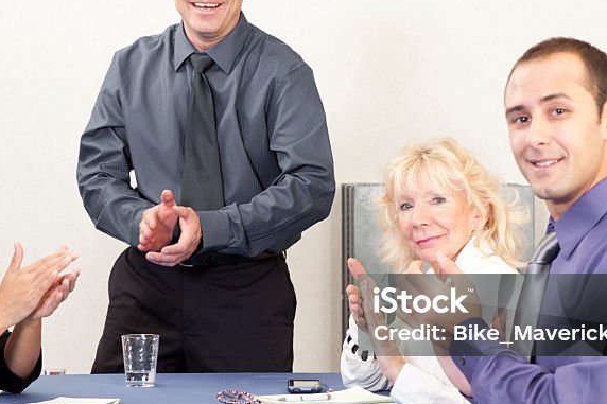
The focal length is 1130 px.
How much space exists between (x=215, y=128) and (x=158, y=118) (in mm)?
159

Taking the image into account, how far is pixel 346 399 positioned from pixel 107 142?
129 cm

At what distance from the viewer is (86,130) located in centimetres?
311

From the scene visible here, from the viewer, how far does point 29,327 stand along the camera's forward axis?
2.29 m

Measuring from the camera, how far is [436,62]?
162 inches

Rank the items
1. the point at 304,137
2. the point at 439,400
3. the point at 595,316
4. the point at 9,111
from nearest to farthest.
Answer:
the point at 595,316, the point at 439,400, the point at 304,137, the point at 9,111

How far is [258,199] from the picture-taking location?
2.90m

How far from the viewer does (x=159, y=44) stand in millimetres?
3136

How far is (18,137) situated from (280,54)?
1.31 m

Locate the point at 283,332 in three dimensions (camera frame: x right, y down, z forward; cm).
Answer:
(-5, 34, 292)

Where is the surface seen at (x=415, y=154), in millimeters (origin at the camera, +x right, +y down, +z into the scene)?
(249, -107, 2541)

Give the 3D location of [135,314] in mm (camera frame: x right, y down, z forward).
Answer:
(-423, 283, 2833)

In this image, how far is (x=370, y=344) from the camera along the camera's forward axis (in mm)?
2106

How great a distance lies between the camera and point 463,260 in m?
2.25

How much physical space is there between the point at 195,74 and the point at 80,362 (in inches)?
57.6

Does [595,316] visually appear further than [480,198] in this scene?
No

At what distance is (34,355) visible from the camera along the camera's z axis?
2255mm

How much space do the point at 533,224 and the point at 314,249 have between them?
2.52 ft

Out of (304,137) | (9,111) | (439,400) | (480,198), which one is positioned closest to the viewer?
(439,400)

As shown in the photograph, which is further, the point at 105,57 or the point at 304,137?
the point at 105,57

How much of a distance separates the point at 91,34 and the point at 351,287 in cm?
237

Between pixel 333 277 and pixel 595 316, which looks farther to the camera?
pixel 333 277

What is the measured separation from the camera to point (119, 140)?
3.09 metres
